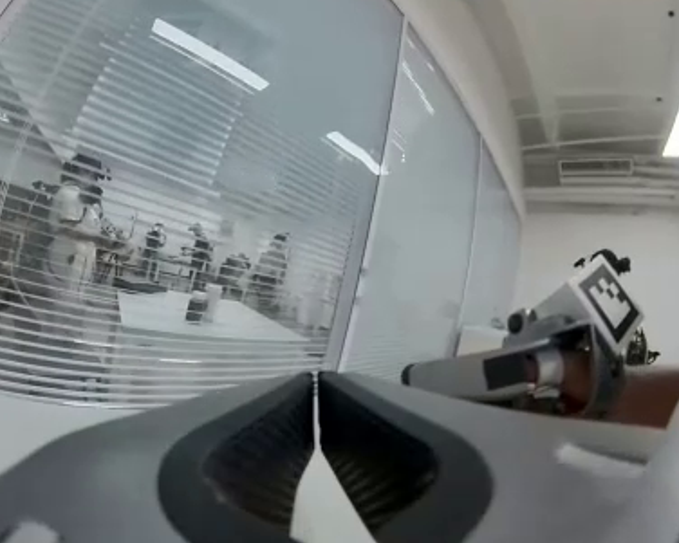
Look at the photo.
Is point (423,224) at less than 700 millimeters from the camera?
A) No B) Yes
A) No
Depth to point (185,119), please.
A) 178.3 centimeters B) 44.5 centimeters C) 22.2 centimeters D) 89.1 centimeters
B) 44.5 centimeters
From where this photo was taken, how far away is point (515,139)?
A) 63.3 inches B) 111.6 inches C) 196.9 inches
B) 111.6 inches
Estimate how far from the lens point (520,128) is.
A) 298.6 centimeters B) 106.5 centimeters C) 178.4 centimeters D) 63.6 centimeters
A) 298.6 centimeters
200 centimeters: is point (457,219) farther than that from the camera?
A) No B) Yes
A) No
